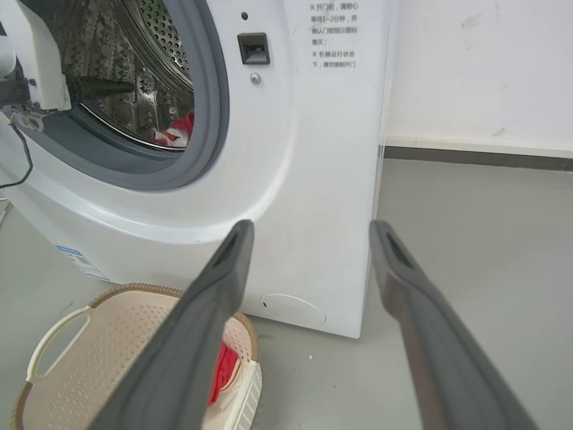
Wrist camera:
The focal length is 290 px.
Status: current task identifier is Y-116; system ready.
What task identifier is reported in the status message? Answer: Y-116
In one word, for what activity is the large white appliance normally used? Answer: Washing
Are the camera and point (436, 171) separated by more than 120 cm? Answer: no
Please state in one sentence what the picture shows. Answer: The picture shows a gripper positioned before an open front-loading washing machine, with a beige basket on the floor beside it.
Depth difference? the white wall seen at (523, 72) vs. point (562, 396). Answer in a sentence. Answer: Along the viewing axis, the white wall seen at (523, 72) lies beyond point (562, 396) by 22 cm.
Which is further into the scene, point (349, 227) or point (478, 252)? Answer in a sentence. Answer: Comparing point (349, 227) with point (478, 252), the object at greater depth is point (478, 252).
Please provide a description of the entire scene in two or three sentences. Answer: A white front-loading washing machine stands open on a grey floor, with red and white fabric visible inside its metal drum. A beige perforated basket containing a red item sits in front of it, and two dark gripper fingers extend into the foreground. A white wall with a dark strip along its base is visible on the right.
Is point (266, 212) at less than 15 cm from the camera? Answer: no
